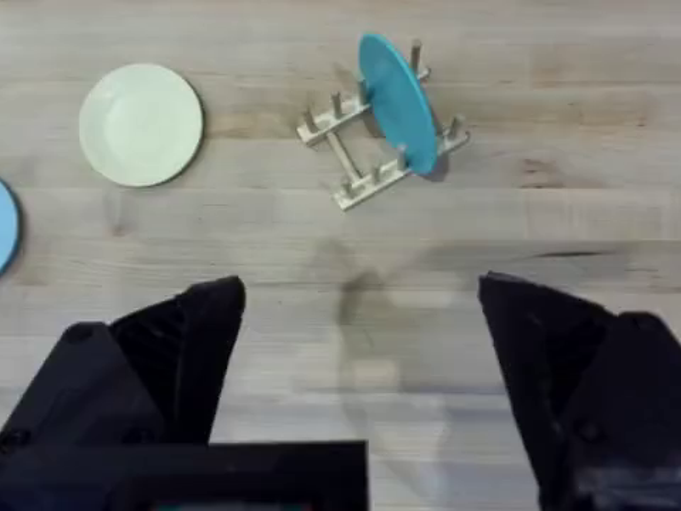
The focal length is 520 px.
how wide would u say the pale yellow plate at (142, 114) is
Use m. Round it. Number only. 0.11
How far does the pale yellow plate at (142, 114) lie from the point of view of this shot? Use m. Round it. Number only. 0.48
